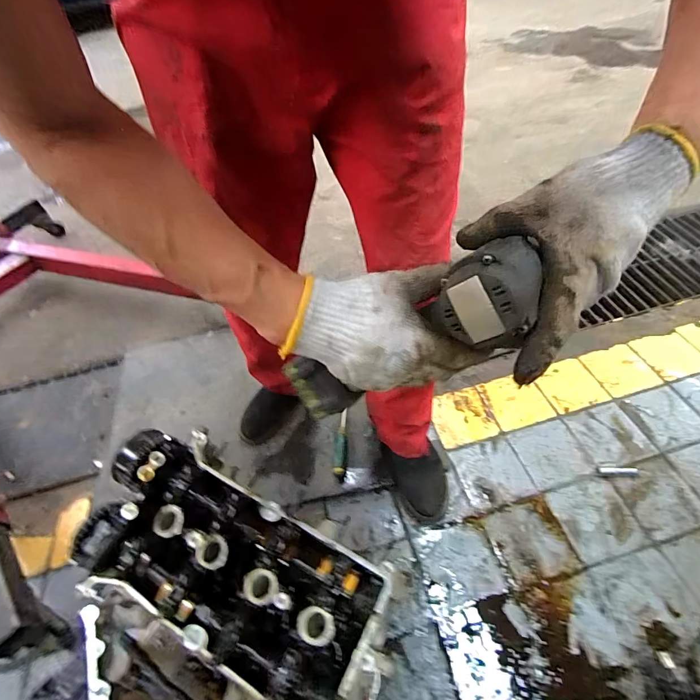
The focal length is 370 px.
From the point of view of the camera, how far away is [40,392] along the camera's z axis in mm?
1117

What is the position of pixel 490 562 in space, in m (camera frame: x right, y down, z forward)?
(0.282, 0.428, 0.716)

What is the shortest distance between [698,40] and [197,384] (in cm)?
110.2

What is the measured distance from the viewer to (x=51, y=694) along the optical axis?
1.538ft

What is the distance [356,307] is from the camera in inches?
11.43

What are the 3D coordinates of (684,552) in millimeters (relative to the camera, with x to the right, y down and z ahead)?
(665, 404, 714)

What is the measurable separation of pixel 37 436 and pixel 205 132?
1.020 meters

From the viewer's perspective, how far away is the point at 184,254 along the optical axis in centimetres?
28.5

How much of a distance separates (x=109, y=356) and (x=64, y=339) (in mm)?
229

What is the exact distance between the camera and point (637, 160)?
0.834ft

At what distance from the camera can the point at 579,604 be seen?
662mm

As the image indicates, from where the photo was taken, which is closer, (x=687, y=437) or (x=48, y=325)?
(x=687, y=437)

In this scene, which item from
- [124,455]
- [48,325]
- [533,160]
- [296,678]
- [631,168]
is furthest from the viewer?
[533,160]

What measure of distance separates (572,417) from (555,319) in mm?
797

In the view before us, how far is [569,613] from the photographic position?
0.655 meters

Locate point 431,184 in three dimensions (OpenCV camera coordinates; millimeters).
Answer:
(101, -205, 471)

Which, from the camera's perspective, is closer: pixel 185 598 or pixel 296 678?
pixel 296 678

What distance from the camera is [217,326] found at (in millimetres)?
1206

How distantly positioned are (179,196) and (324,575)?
0.398m

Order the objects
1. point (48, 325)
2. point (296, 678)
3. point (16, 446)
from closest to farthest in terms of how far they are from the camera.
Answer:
point (296, 678) → point (16, 446) → point (48, 325)

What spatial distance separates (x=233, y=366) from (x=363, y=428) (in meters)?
0.441

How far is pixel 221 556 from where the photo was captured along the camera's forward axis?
0.427 meters

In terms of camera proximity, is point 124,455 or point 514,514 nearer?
point 124,455
